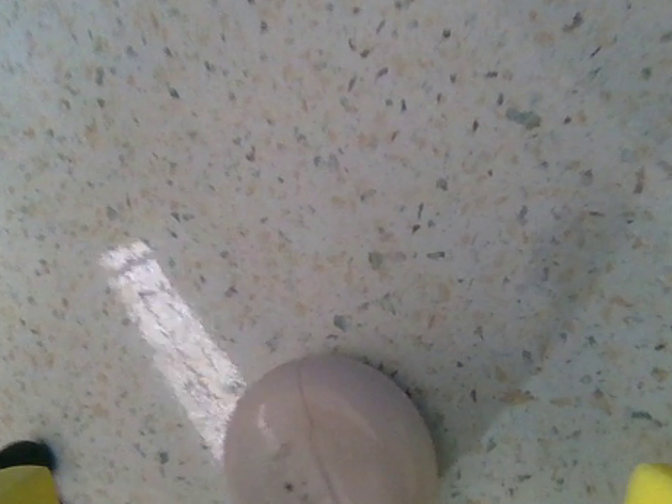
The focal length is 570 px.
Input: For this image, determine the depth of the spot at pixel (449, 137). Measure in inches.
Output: Approx. 5.0 inches.
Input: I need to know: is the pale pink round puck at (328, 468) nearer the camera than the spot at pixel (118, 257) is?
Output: Yes.
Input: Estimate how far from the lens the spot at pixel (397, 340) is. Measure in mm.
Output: Approx. 131 millimeters.
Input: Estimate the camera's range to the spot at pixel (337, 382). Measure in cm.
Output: Approx. 11.9 centimeters.
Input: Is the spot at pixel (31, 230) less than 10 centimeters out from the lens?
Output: No.
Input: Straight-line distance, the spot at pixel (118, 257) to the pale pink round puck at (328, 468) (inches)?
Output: Approx. 3.5 inches.
